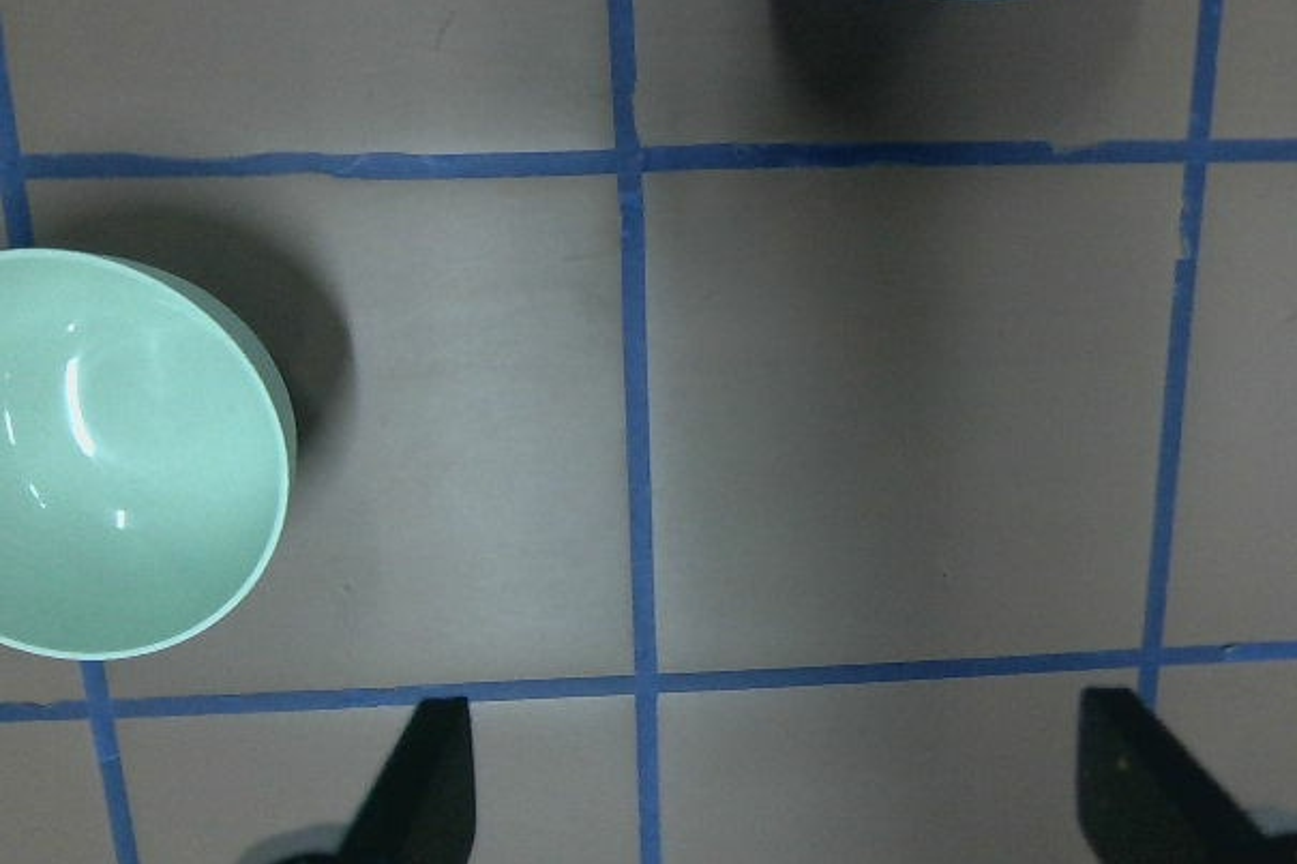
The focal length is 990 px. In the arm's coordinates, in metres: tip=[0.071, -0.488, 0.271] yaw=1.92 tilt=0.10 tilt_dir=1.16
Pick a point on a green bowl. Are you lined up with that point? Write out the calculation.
Green bowl: at (144, 406)
Spot straight below the gripper: (680, 379)
Gap right in the image ≈ -0.217 m
Gap up in the image ≈ -0.001 m
Image right, in the arm's axes = (cos(yaw), sin(yaw)) = (cos(1.92), sin(1.92)) = (-0.342, 0.940)
Image up, in the arm's axes = (-sin(yaw), cos(yaw)) = (-0.940, -0.342)
Move = gap right × image right + gap up × image up = -0.217 × (-0.342, 0.940) + (-0.001) × (-0.940, -0.342) = (0.075, -0.204) m
New position = tip + move = (0.071, -0.488) + (0.075, -0.204) = (0.146, -0.692) m
Length of the move = √(0.075² + (-0.204)²) = 0.217 m
Lined up (within 0.02 m)? 0.217 ≥ 0.02, so no
